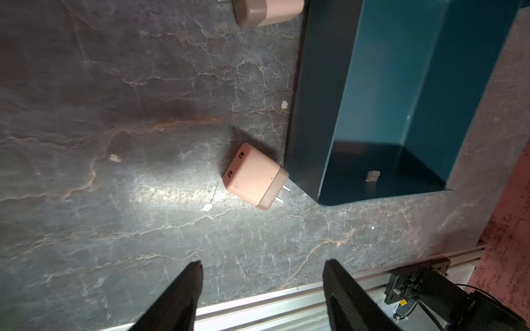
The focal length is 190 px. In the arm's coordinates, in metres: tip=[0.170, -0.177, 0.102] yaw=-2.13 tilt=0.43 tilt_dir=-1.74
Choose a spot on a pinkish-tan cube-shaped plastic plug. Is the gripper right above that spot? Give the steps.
Pinkish-tan cube-shaped plastic plug: pixel (254, 177)
Going straight down, the gripper lands at: (224, 191)
Error right in the image ≈ 0.021 m
Error up in the image ≈ 0.020 m
Image right, in the arm's axes = (cos(yaw), sin(yaw)) = (cos(-2.13), sin(-2.13)) = (-0.531, -0.848)
Image up, in the arm's axes = (-sin(yaw), cos(yaw)) = (0.848, -0.531)
Move = error right · image right + error up · image up = 0.021 · (-0.531, -0.848) + 0.020 · (0.848, -0.531) = (0.006, -0.028) m
Target = tip + move = (0.170, -0.177) + (0.006, -0.028) = (0.176, -0.205) m
Distance to move = √(0.006² + (-0.028)²) = 0.029 m
Lined up (within 0.02 m)? 0.029 ≥ 0.02, so no
